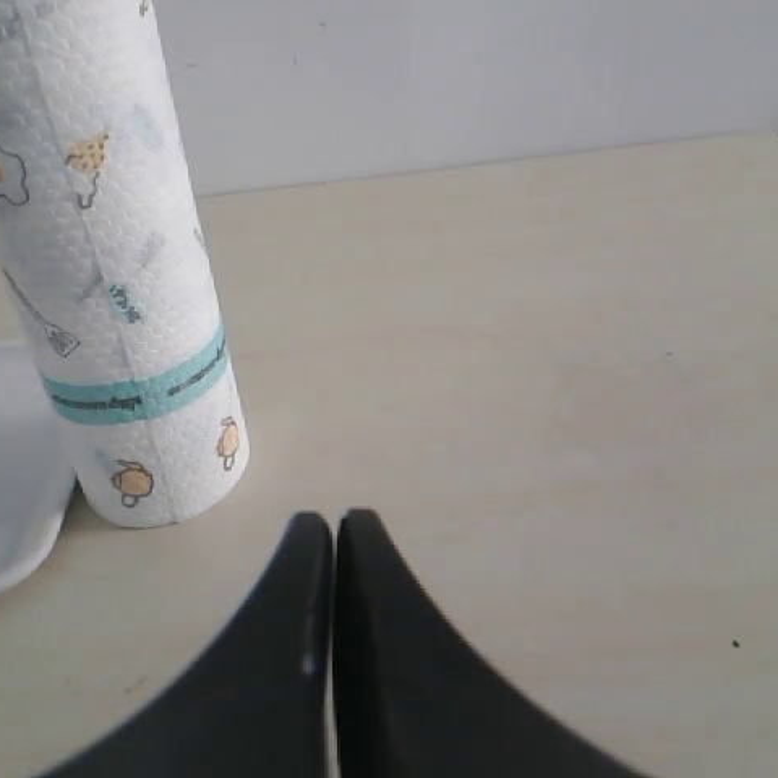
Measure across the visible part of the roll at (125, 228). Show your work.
True size ≈ 7.8 cm
Opposite edges: (3, 275), (194, 203)
Size in the image = √((194 - 3)² + (275 - 203)²) = 204 px
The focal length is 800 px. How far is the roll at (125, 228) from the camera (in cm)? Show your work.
Depth = focal length · true size / size in the image = 800 · 7.8 / 204 = 30.6 cm
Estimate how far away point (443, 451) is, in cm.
39.4
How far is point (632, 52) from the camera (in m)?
0.636
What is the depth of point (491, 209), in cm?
61.3
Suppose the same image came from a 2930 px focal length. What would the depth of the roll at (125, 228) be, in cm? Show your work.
Depth = focal length · true size / size in the image = 2930 · 7.8 / 204 = 112.0 cm
